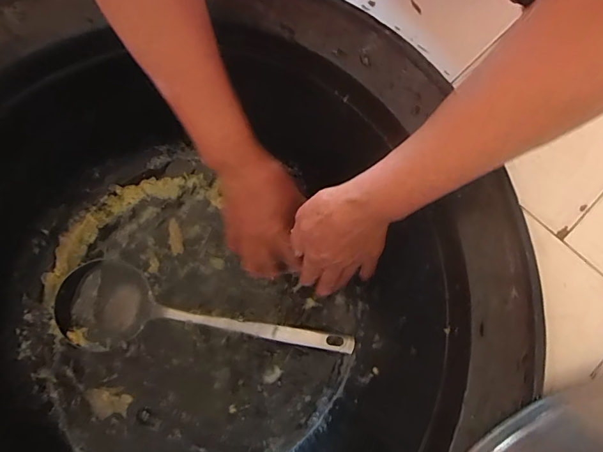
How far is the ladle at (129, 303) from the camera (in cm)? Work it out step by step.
Edge pixels: (66, 336), (352, 338)
Physical size ≈ 33.3 cm
Size in the image = √((352 − 66)² + (338 − 336)²) = 286 px
Focal length ≈ 400 px
Distance = focal length × physical size ÷ size in the image = 400 × 33.3 ÷ 286 = 46.6 cm
